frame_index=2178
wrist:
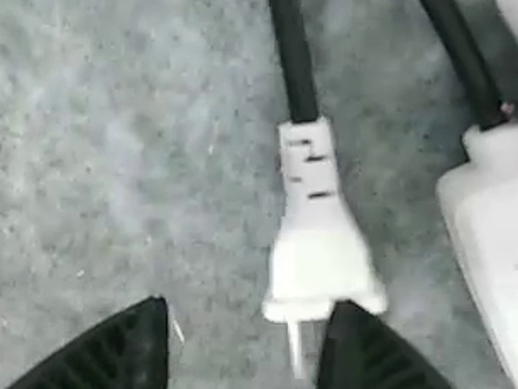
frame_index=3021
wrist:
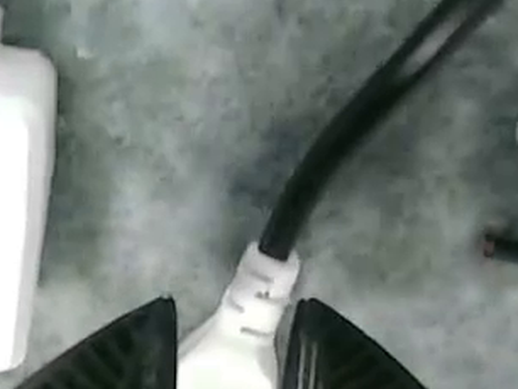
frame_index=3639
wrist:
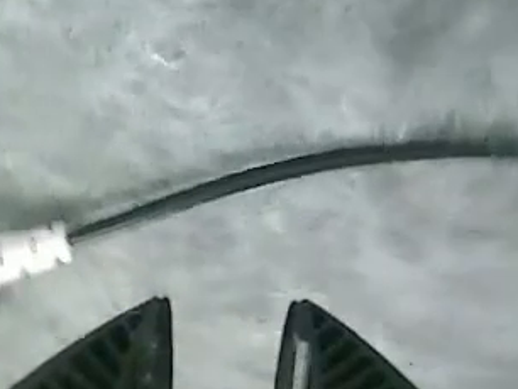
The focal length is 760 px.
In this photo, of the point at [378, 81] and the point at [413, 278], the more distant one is the point at [413, 278].
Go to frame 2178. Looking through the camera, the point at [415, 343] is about seventeen centimetres away.
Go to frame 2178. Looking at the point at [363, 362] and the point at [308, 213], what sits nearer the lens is the point at [363, 362].
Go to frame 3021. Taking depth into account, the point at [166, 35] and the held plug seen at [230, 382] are six centimetres apart.
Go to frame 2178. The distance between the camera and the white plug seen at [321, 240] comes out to fifteen centimetres.
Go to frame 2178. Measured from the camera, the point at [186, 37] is fourteen centimetres away.
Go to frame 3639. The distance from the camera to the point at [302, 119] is sixteen centimetres.
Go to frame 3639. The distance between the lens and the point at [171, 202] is seventeen centimetres.
